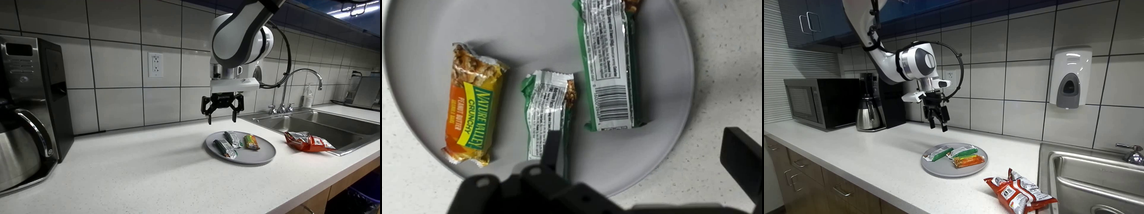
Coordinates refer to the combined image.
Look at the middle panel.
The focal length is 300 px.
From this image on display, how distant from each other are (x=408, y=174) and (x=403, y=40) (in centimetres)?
16.4

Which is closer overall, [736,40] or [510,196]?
[510,196]

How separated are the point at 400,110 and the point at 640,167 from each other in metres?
0.233

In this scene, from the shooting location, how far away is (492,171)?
12.71 inches

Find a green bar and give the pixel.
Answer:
[548, 114]

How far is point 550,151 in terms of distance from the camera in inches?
5.22

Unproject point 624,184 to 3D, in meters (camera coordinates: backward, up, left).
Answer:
(-0.299, -0.079, -0.053)

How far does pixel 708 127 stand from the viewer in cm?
27.2

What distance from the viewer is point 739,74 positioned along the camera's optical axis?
0.244m

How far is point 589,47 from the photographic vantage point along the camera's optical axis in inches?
8.90

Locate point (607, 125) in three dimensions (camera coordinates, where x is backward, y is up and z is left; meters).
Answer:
(-0.255, -0.016, -0.031)

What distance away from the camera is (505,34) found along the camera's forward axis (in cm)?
25.1

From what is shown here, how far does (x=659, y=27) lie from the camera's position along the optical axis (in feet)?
0.750

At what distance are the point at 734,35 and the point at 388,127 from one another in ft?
1.120

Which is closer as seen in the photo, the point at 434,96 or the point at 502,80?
the point at 502,80

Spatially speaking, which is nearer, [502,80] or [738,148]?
[738,148]

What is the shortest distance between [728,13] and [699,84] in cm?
6.1

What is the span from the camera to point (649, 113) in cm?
26.7
